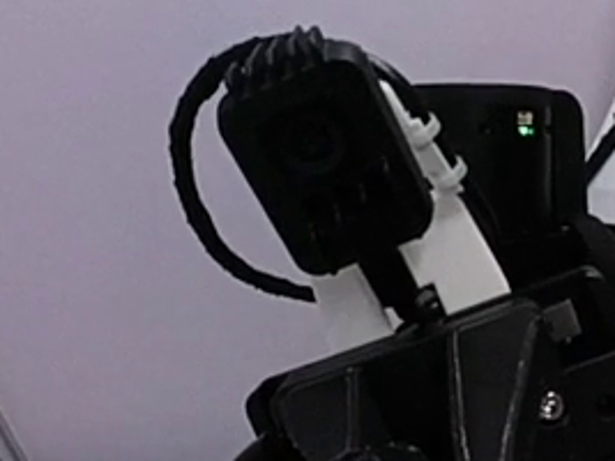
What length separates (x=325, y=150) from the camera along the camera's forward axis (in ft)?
0.602

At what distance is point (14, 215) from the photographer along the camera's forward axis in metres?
0.778

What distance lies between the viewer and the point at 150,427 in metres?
0.828

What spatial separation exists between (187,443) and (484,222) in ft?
2.084

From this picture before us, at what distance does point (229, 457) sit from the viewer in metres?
0.816

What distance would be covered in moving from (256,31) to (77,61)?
17.4 centimetres

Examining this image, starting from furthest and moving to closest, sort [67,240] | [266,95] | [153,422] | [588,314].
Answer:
[153,422], [67,240], [588,314], [266,95]

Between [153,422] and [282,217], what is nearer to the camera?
[282,217]

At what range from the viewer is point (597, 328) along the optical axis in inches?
7.85

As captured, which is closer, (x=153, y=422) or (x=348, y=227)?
(x=348, y=227)

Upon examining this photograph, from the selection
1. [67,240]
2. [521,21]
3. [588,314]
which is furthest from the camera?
[67,240]

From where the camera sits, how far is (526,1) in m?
0.576

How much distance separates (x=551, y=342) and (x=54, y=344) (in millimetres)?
722

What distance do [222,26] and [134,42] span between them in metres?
0.083

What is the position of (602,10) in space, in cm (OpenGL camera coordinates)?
(21.7, 16.4, -56.2)

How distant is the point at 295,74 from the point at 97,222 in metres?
0.610

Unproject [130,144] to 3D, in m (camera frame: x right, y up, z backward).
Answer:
(-0.159, 0.076, -0.713)

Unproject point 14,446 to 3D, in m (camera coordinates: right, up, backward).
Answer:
(-0.348, -0.251, -0.900)

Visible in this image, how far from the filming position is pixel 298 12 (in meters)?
0.629

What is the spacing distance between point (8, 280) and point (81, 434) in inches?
7.44

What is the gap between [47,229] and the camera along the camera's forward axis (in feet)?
2.537

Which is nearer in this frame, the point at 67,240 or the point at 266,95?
the point at 266,95

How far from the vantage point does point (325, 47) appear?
0.590 ft
